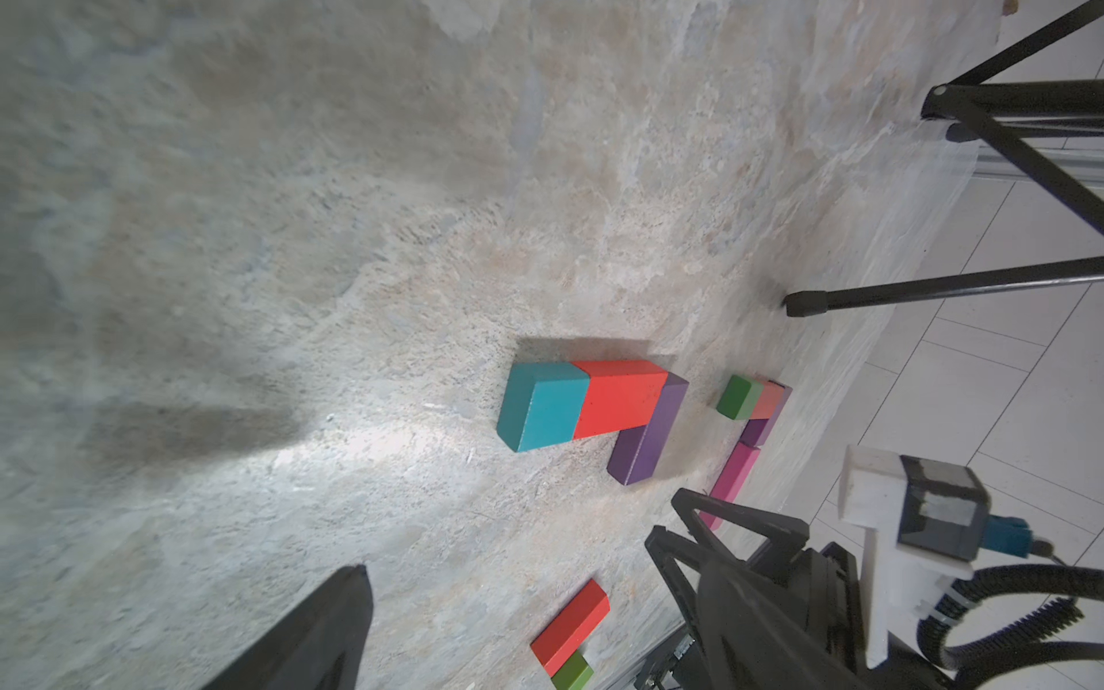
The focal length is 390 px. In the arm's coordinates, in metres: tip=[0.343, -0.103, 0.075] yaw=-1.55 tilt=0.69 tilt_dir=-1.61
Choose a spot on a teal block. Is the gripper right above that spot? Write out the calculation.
Teal block: at (546, 389)
Spot straight below the gripper: (428, 447)
Offset right in the image ≈ 0.041 m
Offset up in the image ≈ 0.013 m
Image right, in the arm's axes = (cos(yaw), sin(yaw)) = (cos(-1.55), sin(-1.55)) = (0.021, -1.000)
Image up, in the arm's axes = (-sin(yaw), cos(yaw)) = (1.000, 0.021)
Move = offset right × image right + offset up × image up = 0.041 × (0.021, -1.000) + 0.013 × (1.000, 0.021) = (0.014, -0.041) m
Goal = tip + move = (0.343, -0.103) + (0.014, -0.041) = (0.357, -0.144) m
Length of the move = √(0.014² + (-0.041)²) = 0.043 m
Lined up (within 0.02 m)? 0.043 ≥ 0.02, so no
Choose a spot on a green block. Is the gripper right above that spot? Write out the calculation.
Green block: at (745, 389)
Spot straight below the gripper: (428, 447)
Offset right in the image ≈ 0.234 m
Offset up in the image ≈ -0.065 m, after correcting for the viewing angle (in raw pixels, the point is above the landing spot)
Image right, in the arm's axes = (cos(yaw), sin(yaw)) = (cos(-1.55), sin(-1.55)) = (0.021, -1.000)
Image up, in the arm's axes = (-sin(yaw), cos(yaw)) = (1.000, 0.021)
Move = offset right × image right + offset up × image up = 0.234 × (0.021, -1.000) + (-0.065) × (1.000, 0.021) = (-0.060, -0.235) m
Goal = tip + move = (0.343, -0.103) + (-0.060, -0.235) = (0.283, -0.338) m
Length of the move = √((-0.060)² + (-0.235)²) = 0.243 m
Lined up (within 0.02 m)? 0.243 ≥ 0.02, so no
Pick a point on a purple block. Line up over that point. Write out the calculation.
Purple block: at (638, 449)
Spot straight below the gripper: (428, 447)
Offset right in the image ≈ 0.106 m
Offset up in the image ≈ -0.049 m
Image right, in the arm's axes = (cos(yaw), sin(yaw)) = (cos(-1.55), sin(-1.55)) = (0.021, -1.000)
Image up, in the arm's axes = (-sin(yaw), cos(yaw)) = (1.000, 0.021)
Move = offset right × image right + offset up × image up = 0.106 × (0.021, -1.000) + (-0.049) × (1.000, 0.021) = (-0.047, -0.107) m
Goal = tip + move = (0.343, -0.103) + (-0.047, -0.107) = (0.296, -0.210) m
Length of the move = √((-0.047)² + (-0.107)²) = 0.117 m
Lined up before moving (within 0.02 m)? 0.117 ≥ 0.02, so no
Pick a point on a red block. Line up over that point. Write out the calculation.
Red block: at (580, 616)
Spot straight below the gripper: (428, 447)
Offset right in the image ≈ 0.080 m
Offset up in the image ≈ -0.177 m
Image right, in the arm's axes = (cos(yaw), sin(yaw)) = (cos(-1.55), sin(-1.55)) = (0.021, -1.000)
Image up, in the arm's axes = (-sin(yaw), cos(yaw)) = (1.000, 0.021)
Move = offset right × image right + offset up × image up = 0.080 × (0.021, -1.000) + (-0.177) × (1.000, 0.021) = (-0.175, -0.084) m
Goal = tip + move = (0.343, -0.103) + (-0.175, -0.084) = (0.168, -0.187) m
Length of the move = √((-0.175)² + (-0.084)²) = 0.194 m
Lined up before moving (within 0.02 m)? 0.194 ≥ 0.02, so no
